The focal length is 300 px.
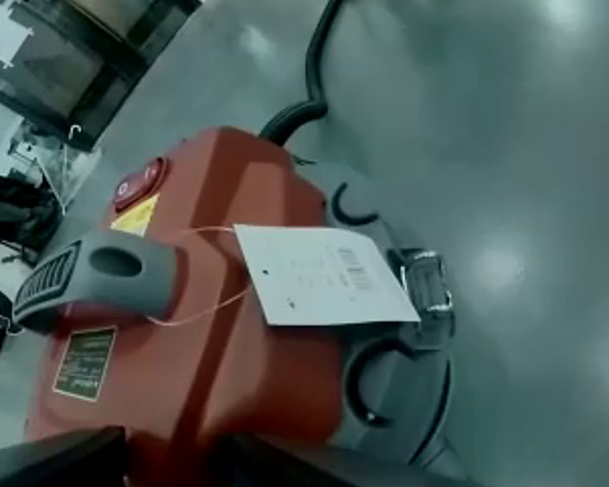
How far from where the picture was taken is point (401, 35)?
0.741m

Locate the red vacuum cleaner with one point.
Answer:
(219,318)

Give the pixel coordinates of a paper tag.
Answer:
(328, 277)

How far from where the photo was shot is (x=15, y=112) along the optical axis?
1.381m

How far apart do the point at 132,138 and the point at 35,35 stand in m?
1.128

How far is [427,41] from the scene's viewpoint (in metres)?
0.693

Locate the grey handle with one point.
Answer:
(92, 277)

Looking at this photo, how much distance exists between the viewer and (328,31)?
0.876m

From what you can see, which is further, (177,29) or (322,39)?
(177,29)

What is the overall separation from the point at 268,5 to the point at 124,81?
1.236m

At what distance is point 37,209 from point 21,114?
0.695 m

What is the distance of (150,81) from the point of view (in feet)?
5.498

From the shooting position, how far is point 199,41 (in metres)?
1.516

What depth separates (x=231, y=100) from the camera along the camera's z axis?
1.035 metres

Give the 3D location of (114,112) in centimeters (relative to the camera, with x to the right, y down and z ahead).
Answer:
(-127.6, -100.1, 183.5)

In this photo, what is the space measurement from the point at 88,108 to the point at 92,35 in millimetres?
516

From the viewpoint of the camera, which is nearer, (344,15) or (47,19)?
(344,15)

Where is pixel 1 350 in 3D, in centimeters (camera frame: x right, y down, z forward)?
(-228.8, 82.0, 148.6)

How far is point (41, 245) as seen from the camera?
5.171 ft

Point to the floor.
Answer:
(553,176)
